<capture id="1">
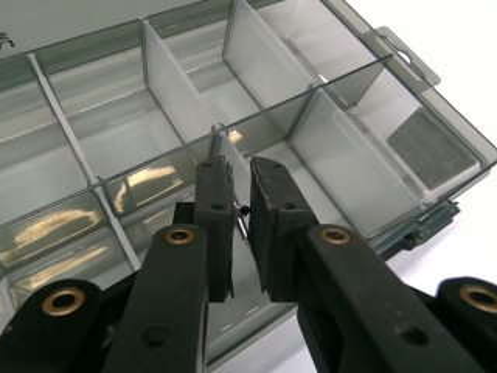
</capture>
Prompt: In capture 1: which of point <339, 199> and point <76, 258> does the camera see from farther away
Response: Point <339, 199>, I'd say.

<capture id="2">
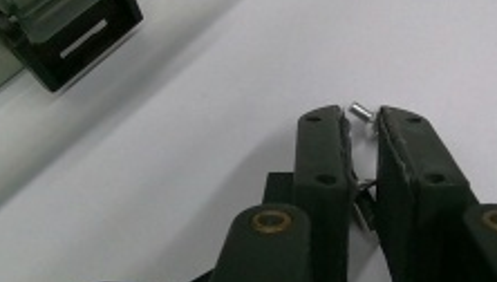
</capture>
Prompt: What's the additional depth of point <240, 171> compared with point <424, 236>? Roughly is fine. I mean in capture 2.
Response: That's about 0.04 m.

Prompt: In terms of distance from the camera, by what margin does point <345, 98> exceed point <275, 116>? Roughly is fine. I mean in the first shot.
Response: Close to 0.03 m.

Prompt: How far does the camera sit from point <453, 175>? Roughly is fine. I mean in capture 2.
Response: Estimated at 0.07 m.

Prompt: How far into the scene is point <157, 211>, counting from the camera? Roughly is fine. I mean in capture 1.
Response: It's about 0.15 m away.

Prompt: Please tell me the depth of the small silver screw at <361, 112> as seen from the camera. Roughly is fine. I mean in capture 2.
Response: Close to 0.11 m.

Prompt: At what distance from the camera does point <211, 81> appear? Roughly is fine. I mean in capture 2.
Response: Roughly 0.12 m.

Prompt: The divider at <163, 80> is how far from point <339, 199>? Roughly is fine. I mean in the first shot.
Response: They're about 0.10 m apart.

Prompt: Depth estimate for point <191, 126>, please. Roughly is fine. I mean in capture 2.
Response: 0.12 m from the camera.

